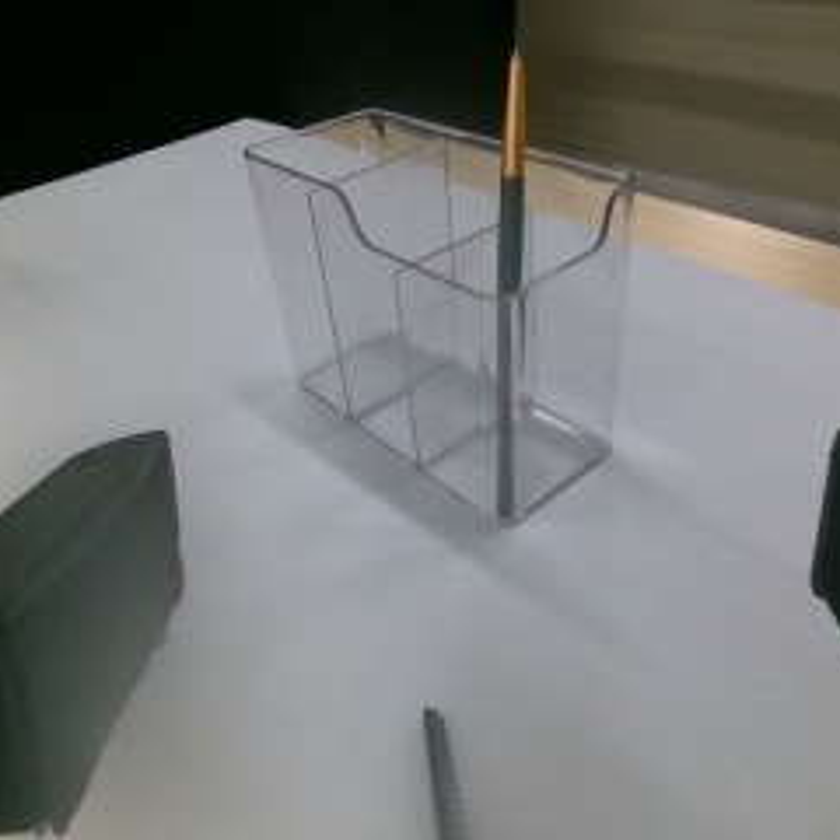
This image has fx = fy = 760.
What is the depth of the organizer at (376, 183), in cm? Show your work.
Actual span ≈ 12.0 cm
Opposite edges: (412, 465), (446, 127)
Apparent span = √((446 − 412)² + (465 − 127)²) = 340 px
Depth = focal length × actual span ÷ apparent span = 760 × 12.0 ÷ 340 = 26.8 cm
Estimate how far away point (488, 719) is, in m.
0.197
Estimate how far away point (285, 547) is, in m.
0.252
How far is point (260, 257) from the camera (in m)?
0.431
